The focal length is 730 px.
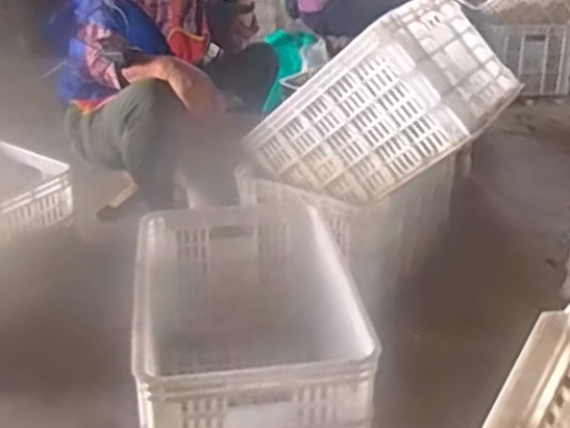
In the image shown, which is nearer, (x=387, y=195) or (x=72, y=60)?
(x=387, y=195)

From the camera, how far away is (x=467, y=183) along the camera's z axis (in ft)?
6.904

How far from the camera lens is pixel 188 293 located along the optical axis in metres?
1.562

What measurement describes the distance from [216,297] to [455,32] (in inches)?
29.66

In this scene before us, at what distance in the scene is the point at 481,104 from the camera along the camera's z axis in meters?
1.505

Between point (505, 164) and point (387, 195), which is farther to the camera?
point (505, 164)

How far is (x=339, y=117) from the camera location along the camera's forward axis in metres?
1.496

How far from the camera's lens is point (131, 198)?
204.1cm

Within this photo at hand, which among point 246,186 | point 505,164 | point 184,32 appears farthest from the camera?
point 505,164

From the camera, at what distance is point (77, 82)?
1.844 meters

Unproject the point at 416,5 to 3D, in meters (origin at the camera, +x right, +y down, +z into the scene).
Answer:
(0.271, -0.431, 1.474)

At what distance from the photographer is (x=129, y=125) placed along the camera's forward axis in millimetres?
1697

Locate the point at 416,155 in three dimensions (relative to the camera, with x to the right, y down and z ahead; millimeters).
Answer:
(260, -119, 1450)

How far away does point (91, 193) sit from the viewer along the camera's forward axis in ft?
6.611

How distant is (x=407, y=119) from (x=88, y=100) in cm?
82.3

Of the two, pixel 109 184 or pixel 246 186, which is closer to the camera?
pixel 246 186

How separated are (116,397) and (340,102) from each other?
2.295ft

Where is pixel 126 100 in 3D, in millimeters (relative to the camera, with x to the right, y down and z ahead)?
(-362, -262, 1658)

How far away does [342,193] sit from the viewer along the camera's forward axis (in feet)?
5.184

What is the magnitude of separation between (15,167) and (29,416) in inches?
27.17

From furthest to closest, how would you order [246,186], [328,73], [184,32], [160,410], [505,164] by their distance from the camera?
[505,164] → [184,32] → [246,186] → [328,73] → [160,410]

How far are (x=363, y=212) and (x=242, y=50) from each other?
78.6cm

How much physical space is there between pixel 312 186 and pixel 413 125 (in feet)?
1.046
